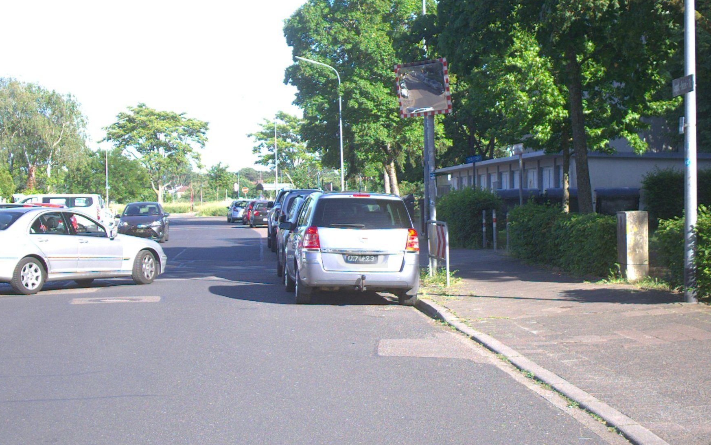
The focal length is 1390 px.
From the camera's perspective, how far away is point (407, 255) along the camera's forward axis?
1922 centimetres

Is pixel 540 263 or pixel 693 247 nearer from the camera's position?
pixel 693 247

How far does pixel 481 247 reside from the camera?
99.3ft

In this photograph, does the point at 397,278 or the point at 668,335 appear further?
the point at 397,278

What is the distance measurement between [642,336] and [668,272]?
6.62 metres

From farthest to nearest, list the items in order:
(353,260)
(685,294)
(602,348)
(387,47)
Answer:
(387,47), (353,260), (685,294), (602,348)

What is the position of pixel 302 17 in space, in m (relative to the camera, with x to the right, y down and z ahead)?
(-2.98, -11.33, 77.56)

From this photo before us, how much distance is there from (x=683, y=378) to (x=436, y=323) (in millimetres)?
5101

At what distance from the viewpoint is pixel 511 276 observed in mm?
21484

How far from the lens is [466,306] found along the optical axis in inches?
682

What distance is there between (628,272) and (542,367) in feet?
29.8

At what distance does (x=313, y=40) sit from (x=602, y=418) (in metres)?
68.8

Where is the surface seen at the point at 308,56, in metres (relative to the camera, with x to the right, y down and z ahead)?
(-2.60, -9.16, 77.45)

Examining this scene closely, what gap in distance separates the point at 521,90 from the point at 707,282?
64.2 ft

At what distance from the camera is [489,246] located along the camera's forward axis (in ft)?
99.9

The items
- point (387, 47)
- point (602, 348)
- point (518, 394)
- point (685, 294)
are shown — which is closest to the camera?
point (518, 394)

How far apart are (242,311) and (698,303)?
531 centimetres

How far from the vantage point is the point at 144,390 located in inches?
395

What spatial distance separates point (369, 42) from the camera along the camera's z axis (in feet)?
243

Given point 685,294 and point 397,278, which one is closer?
point 685,294

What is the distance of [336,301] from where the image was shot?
1803 cm

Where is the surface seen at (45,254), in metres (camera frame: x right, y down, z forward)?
(-5.09, 0.51, 22.90)

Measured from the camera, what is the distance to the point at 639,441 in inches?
325
